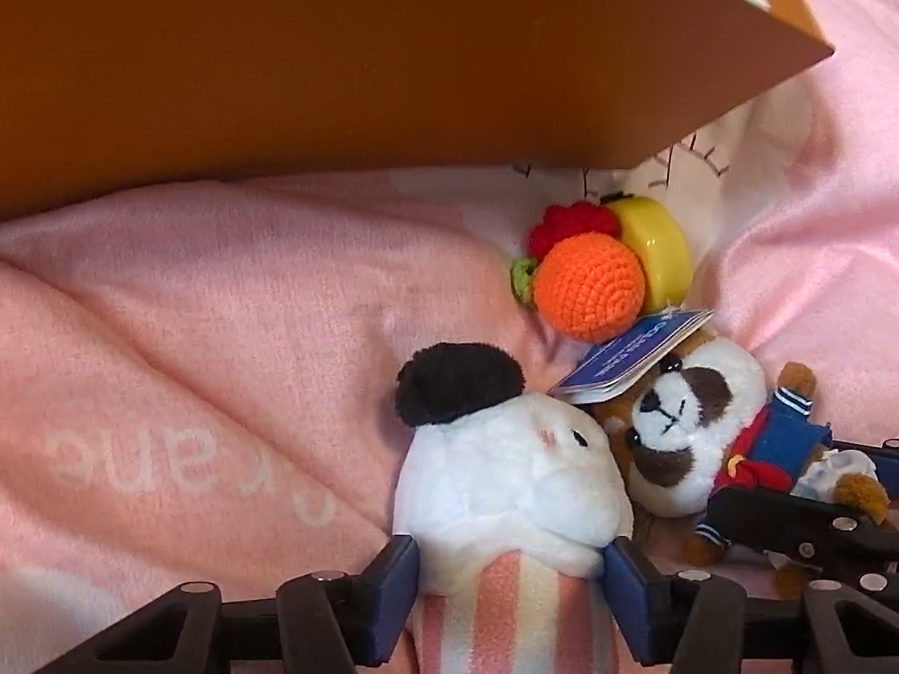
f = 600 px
How wide should I open the fingers to get around the orange crochet ball?
roughly 1.6 inches
I need to know which is nearer the camera, the pink quilt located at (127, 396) or the orange crochet ball.
the pink quilt
If you measured straight from the orange crochet ball located at (587, 286) to the pink quilt located at (127, 396) with a ruler, what would you get?
roughly 6.2 inches
